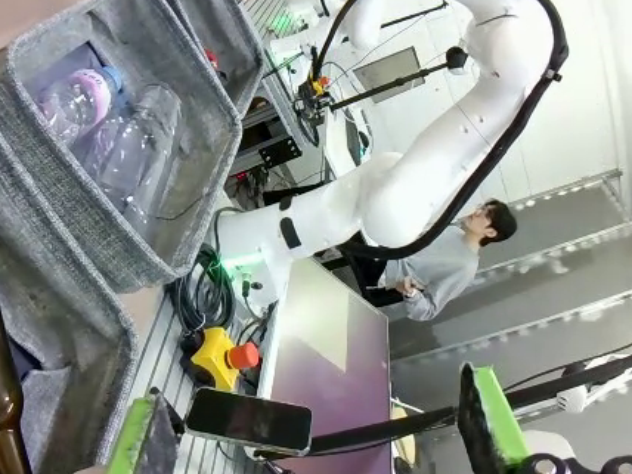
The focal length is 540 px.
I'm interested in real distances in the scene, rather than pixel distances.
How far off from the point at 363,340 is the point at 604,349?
2.066 metres

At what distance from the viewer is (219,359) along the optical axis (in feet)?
2.552

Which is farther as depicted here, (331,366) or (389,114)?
(389,114)

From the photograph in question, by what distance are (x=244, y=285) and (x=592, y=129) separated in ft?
10.554

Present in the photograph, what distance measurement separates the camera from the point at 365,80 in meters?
2.605

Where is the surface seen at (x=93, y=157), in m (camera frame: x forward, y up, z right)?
(0.488, 0.079, -0.216)

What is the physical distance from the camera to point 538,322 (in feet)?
9.774

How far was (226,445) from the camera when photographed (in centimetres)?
80.1

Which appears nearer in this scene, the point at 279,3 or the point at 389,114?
the point at 279,3

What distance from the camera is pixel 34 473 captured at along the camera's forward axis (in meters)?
0.307

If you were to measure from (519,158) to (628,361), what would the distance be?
3221 millimetres

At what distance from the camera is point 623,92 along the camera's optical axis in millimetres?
2892

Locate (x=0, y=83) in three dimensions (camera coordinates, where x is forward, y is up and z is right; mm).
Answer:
(293, 101, -201)

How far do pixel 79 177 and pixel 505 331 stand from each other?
3.072 meters

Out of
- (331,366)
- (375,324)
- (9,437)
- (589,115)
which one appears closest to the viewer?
(9,437)

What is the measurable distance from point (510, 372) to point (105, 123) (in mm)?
2793

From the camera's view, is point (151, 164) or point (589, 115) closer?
point (151, 164)

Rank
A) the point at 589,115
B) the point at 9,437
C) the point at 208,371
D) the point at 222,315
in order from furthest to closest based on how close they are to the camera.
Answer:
the point at 589,115 > the point at 222,315 > the point at 208,371 > the point at 9,437

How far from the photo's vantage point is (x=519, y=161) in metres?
3.552

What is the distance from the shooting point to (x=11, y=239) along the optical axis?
1.029ft

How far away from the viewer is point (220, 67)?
88.9 cm

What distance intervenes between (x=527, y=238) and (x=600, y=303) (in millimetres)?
798

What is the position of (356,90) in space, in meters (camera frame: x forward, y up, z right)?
(2.654, 0.743, 0.210)
